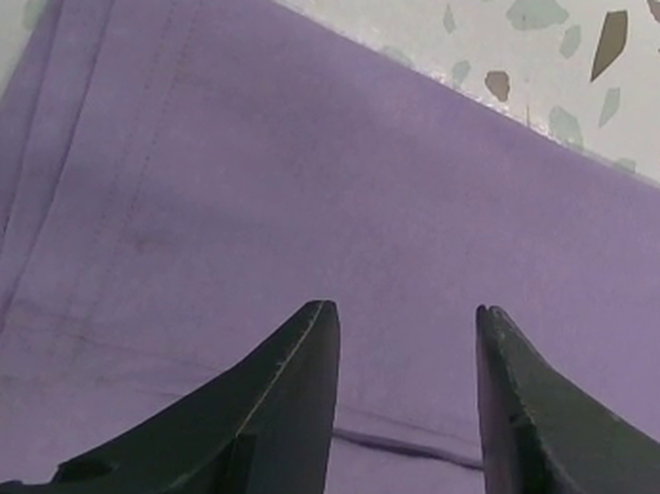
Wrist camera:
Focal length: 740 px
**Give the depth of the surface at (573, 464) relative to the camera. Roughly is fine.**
70 millimetres

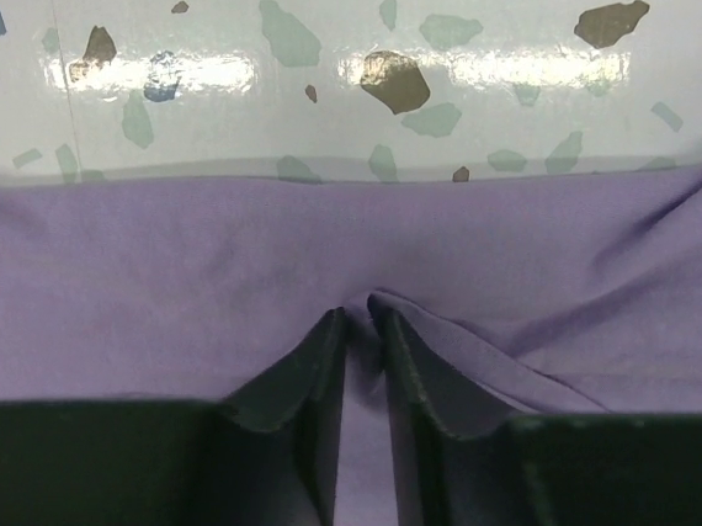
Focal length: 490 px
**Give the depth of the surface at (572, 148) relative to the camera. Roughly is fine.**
142 millimetres

